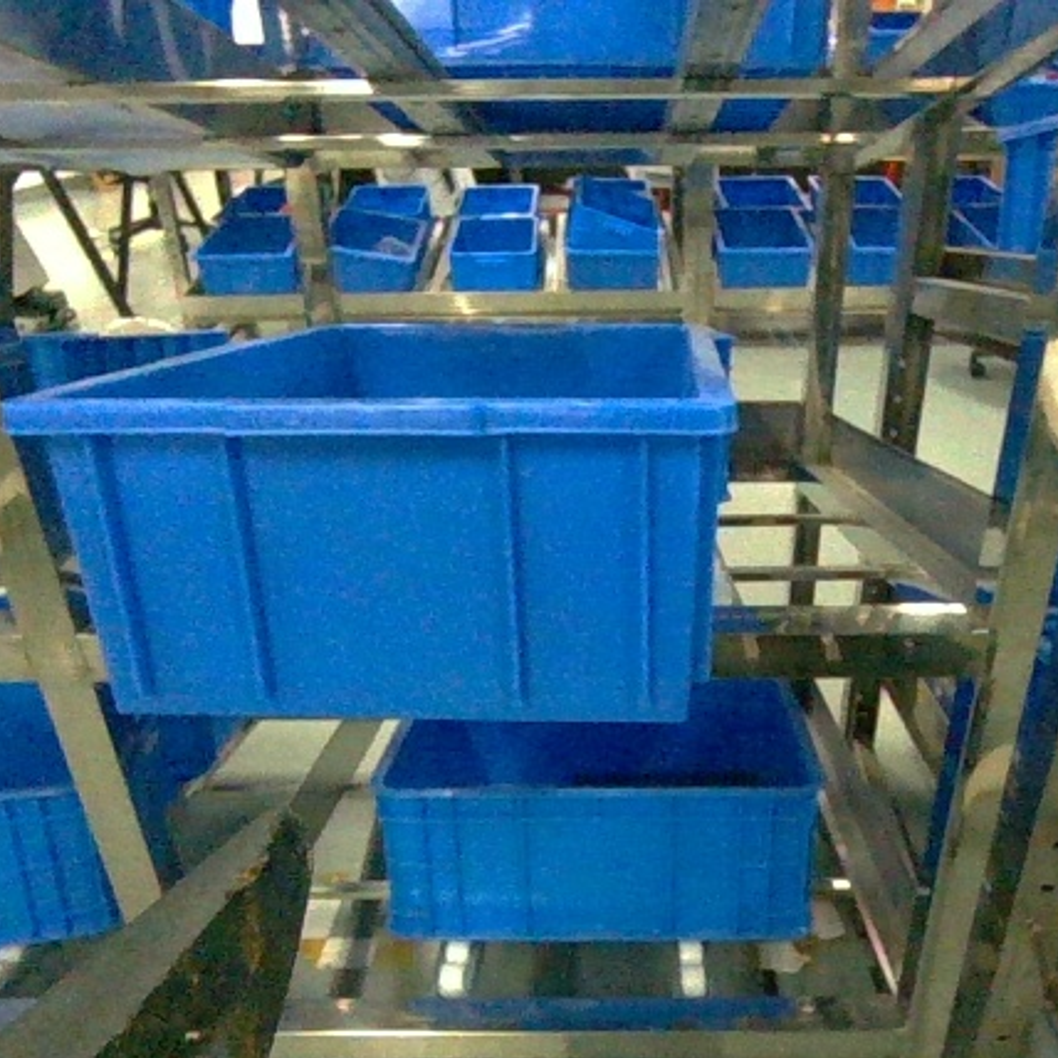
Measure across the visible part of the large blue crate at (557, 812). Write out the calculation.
True size ≈ 40.1 cm
Edge pixels: (382, 816), (814, 808)
Size in pixels = sqrt((814 - 382)^2 + (816 - 808)^2) = 432 px
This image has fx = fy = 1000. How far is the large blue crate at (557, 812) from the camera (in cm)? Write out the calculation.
Distance = focal length * true size / size in pixels = 1000 * 40.1 / 432 = 92.8 cm
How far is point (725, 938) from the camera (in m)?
0.975
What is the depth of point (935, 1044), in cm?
89.2
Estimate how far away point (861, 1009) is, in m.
0.917
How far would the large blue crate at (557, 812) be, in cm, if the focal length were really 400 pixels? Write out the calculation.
Distance = focal length * true size / size in pixels = 400 * 40.1 / 432 = 37.1 cm
